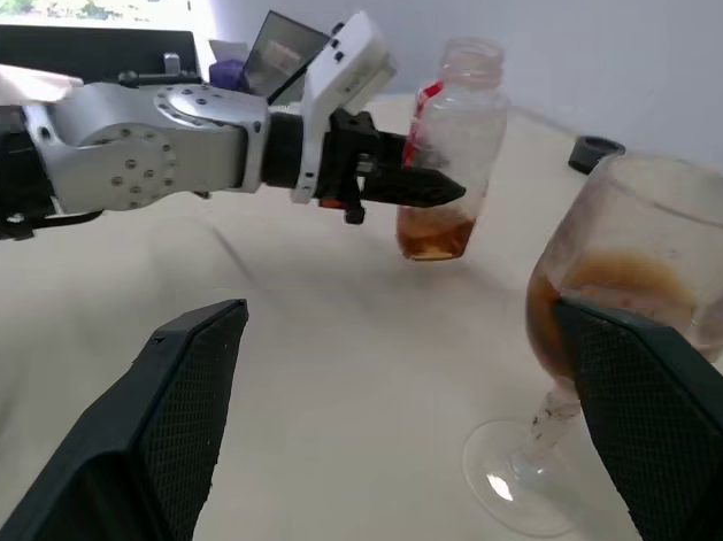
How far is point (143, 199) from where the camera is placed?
26.4cm

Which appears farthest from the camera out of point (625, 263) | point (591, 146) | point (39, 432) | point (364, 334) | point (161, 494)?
point (591, 146)

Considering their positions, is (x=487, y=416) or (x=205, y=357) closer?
(x=205, y=357)

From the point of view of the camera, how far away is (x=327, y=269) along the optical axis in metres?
0.374

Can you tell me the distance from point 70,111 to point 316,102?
132 mm

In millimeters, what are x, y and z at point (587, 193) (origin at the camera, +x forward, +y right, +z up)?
(160, 80, 27)

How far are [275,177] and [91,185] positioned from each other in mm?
108

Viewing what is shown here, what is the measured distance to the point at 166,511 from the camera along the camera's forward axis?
0.063 metres

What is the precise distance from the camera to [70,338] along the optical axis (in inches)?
11.52

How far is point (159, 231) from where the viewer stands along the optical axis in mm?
393

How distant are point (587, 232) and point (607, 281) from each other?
0.059 ft

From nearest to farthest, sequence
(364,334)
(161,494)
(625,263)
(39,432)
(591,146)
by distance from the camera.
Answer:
(161,494) < (625,263) < (39,432) < (364,334) < (591,146)

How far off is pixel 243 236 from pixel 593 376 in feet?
1.149

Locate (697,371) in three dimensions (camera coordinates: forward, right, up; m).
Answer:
(0.068, 0.051, -0.015)

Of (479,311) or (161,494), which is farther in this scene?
(479,311)

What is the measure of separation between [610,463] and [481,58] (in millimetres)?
269

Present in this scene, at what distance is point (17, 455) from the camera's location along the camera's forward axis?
0.231 metres

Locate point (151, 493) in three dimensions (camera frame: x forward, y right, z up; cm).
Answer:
(6.0, -2.8, -3.0)

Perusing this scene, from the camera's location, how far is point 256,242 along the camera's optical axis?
0.395 meters

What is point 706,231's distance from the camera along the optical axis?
0.134 m

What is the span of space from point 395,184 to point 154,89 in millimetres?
160

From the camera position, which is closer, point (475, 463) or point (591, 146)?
point (475, 463)

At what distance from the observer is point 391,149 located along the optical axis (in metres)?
0.320
